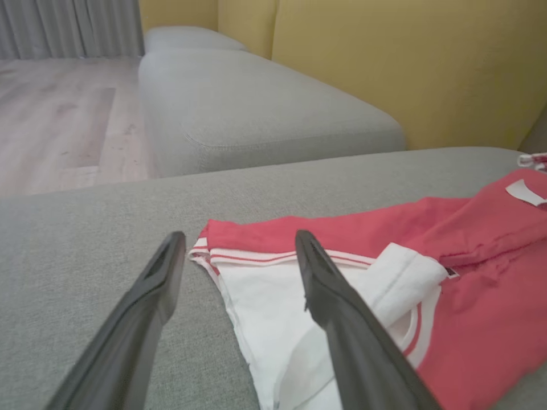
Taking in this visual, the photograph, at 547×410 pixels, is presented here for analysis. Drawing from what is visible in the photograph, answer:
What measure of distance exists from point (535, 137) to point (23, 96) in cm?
245.5

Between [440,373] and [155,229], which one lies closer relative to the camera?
[440,373]

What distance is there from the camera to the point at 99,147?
113.8 centimetres

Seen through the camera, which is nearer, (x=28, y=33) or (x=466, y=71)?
(x=466, y=71)

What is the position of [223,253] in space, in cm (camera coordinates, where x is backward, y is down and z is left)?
(-20.1, 3.6, 3.7)

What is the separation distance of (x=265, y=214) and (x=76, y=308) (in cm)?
17.1

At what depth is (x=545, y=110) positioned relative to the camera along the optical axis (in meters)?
0.724

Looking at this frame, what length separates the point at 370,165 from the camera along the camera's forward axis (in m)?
0.409

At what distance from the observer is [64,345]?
5.73 inches

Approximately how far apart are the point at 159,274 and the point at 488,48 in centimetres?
76.4

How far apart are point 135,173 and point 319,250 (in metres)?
1.068

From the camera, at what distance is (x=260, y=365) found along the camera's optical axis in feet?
0.487

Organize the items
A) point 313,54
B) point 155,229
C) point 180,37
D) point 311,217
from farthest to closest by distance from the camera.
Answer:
point 180,37, point 313,54, point 311,217, point 155,229

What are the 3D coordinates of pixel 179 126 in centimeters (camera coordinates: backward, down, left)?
(-57.4, -16.6, 19.9)

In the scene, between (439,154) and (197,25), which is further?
(197,25)

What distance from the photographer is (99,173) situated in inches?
38.42

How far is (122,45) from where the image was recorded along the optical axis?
279.6cm

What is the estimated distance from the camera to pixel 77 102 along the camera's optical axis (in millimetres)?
1579

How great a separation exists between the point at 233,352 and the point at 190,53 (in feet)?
3.826

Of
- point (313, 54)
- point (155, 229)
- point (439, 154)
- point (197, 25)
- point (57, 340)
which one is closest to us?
point (57, 340)

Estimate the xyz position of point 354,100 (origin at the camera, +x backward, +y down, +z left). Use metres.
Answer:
(-0.776, -0.277, -0.212)

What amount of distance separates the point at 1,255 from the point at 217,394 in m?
0.209

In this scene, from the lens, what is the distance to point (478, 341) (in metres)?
0.172
